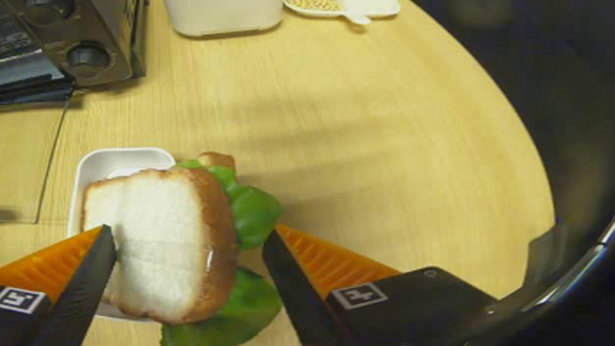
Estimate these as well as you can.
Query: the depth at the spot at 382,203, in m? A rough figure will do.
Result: 0.26 m.
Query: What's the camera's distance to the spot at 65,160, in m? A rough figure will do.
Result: 0.23 m.
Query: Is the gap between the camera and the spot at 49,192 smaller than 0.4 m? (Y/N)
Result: Y.
